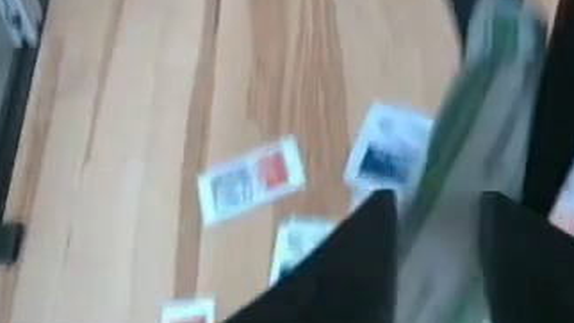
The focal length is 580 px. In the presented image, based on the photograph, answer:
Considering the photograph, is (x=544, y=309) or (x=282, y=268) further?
(x=282, y=268)

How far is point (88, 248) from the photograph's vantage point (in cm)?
37.5

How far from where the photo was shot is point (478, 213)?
103 mm

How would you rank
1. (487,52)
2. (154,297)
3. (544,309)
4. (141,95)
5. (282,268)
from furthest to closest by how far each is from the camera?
(141,95) > (154,297) > (282,268) > (487,52) > (544,309)

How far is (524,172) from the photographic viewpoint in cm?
10.3

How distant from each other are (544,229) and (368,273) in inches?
1.20

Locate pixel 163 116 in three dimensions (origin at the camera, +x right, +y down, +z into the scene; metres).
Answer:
(-0.076, -0.029, 0.384)

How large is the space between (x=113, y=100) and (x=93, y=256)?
0.330 ft

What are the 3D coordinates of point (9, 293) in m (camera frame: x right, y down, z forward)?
(-0.163, 0.078, 0.386)

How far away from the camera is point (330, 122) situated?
33.8cm

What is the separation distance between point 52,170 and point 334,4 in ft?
0.690

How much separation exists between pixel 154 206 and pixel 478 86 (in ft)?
0.956

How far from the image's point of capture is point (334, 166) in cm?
32.9

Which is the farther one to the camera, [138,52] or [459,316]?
[138,52]

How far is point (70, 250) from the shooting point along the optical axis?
14.93 inches

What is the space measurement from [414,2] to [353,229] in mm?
282

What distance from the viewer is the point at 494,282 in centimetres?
9.3

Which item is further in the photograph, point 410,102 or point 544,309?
point 410,102

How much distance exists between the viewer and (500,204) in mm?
95

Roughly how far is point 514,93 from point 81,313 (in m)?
0.322

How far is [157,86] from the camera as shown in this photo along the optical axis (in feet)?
1.288

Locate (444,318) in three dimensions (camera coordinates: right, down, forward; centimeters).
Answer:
(3.0, 3.0, 11.0)

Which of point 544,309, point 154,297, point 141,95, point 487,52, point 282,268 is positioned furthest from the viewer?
point 141,95
